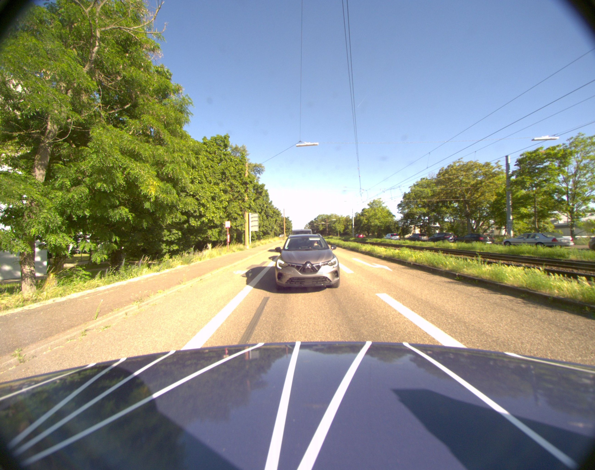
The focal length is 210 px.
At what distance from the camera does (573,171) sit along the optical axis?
892 inches

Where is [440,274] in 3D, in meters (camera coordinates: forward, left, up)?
(7.37, -5.00, -1.30)

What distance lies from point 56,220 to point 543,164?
136 feet

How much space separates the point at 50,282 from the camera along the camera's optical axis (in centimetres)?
739

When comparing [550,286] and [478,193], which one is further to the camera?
[478,193]

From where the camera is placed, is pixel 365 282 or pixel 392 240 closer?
pixel 365 282

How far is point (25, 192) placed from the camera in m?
5.31

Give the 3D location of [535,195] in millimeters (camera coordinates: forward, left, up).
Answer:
(23971, -27151, 4803)

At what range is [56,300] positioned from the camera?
221 inches

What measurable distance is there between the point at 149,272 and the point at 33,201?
19.3 feet

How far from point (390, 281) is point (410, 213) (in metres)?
45.3

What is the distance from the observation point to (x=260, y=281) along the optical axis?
7848 mm

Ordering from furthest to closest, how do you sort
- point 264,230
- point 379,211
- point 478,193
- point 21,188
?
point 379,211 > point 264,230 > point 478,193 > point 21,188

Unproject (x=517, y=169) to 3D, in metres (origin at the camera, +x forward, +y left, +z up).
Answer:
(26.82, -28.04, 8.66)

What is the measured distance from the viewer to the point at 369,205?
7141 cm

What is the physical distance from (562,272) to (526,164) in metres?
26.1

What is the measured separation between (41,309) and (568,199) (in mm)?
45223

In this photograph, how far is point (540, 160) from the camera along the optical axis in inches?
937

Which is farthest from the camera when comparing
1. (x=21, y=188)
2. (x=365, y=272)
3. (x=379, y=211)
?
(x=379, y=211)

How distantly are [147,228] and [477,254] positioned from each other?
19.2 meters

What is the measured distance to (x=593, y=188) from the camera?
24.6m

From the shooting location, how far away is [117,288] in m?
7.14

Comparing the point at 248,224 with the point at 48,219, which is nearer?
the point at 48,219
